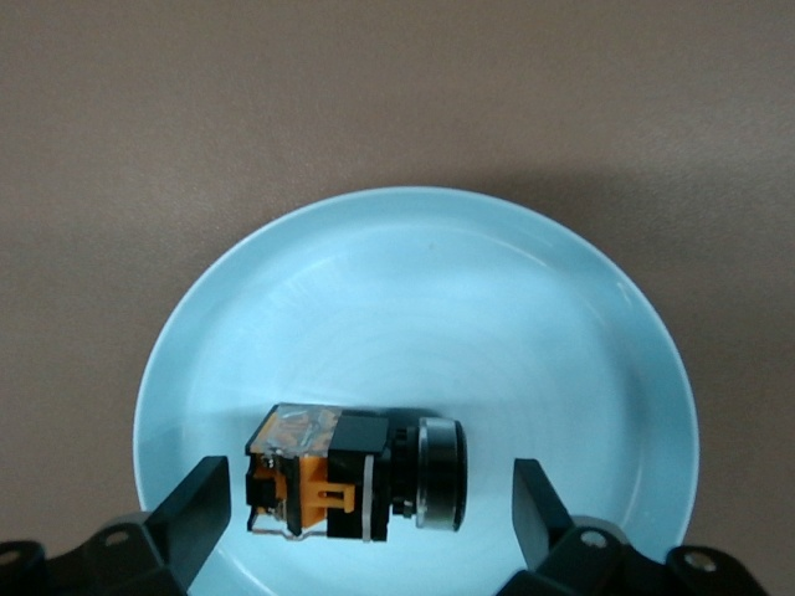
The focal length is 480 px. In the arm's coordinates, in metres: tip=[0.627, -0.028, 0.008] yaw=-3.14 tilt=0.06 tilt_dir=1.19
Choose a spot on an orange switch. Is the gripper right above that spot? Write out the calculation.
Orange switch: at (358, 474)
Spot straight below the gripper: (371, 485)
Gap right in the image: about -0.002 m
Gap up in the image: about 0.015 m
Image right, in the arm's axes = (cos(yaw), sin(yaw)) = (cos(-3.14), sin(-3.14)) = (-1.000, -0.002)
Image up, in the arm's axes = (-sin(yaw), cos(yaw)) = (0.002, -1.000)
Move = gap right * image right + gap up * image up = -0.002 * (-1.000, -0.002) + 0.015 * (0.002, -1.000) = (0.002, -0.015) m
Target = tip + move = (0.627, -0.028) + (0.002, -0.015) = (0.629, -0.043) m
Distance to move = sqrt(0.002^2 + (-0.015)^2) = 0.015 m
Lined up (within 0.02 m)? 0.015 < 0.02, so yes
